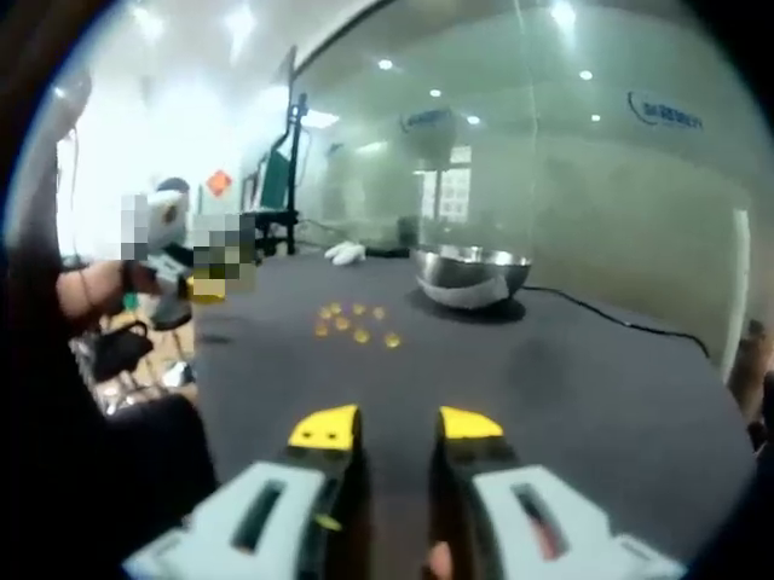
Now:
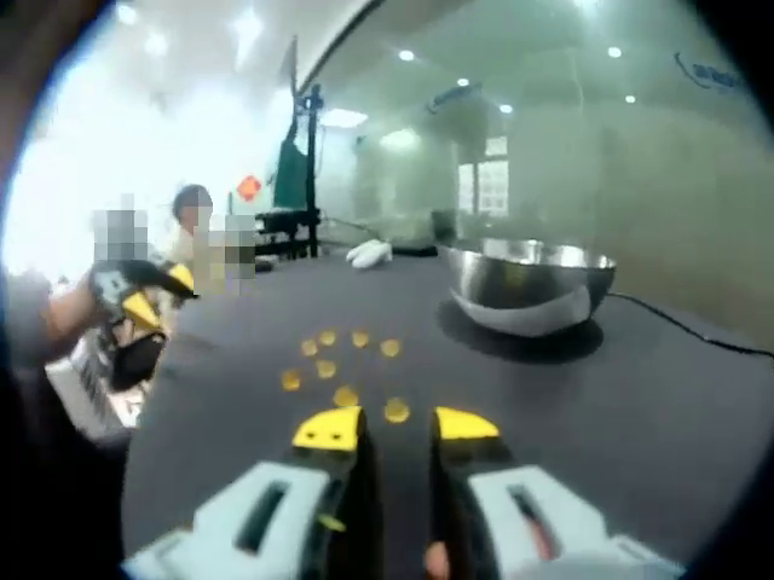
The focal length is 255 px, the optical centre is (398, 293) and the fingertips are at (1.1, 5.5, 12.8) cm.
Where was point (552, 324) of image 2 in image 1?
[481, 300]
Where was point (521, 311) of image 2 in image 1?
[463, 290]
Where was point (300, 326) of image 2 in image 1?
[294, 311]
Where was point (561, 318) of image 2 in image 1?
[486, 296]
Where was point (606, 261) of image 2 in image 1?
[525, 260]
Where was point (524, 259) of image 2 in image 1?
[470, 259]
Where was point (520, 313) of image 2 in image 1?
[462, 292]
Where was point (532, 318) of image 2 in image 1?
[468, 295]
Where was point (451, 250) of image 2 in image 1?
[418, 252]
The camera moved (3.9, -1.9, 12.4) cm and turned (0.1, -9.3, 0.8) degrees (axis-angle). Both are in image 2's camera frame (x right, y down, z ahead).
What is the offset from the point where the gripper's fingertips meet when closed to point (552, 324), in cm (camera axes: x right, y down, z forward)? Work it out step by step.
Match in image 1: (481, 300)
Lens distortion: too large to triangulate
Depth ≈ 18.8 cm
Right of the camera ≈ 13.1 cm
Down from the camera ≈ 2.7 cm
Offset = (right, down, depth) - fingertips = (13.1, 2.7, 18.8) - (1.1, 5.5, 12.8) = (12.0, -2.8, 6.0) cm
Is that point where the fingertips would close? no
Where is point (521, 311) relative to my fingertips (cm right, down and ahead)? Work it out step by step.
Match in image 1: (463, 290)
Lens distortion: small
Without the rotation = (463, 290) rotated by (-0.1, 9.3, -0.8) degrees = (509, 289)
Parallax in y = 289 - 311 = -22 px
Pixels from centre = 289 - 293 = -4 px
Depth = (focal length · move down - pixels from centre · move ahead) / parallax = (255 · (-1.9) - (-4) · 12.4) / (-22) = (-484.5 - (-49.6)) / (-22) = -434.9 / (-22) = 19.8 cm
Right of the camera ≈ 10.5 cm
Down from the camera ≈ 1.5 cm
Offset = (right, down, depth) - fingertips = (10.5, 1.5, 19.8) - (1.1, 5.5, 12.8) = (9.4, -4.0, 7.0) cm
Is that point where the fingertips would close? no
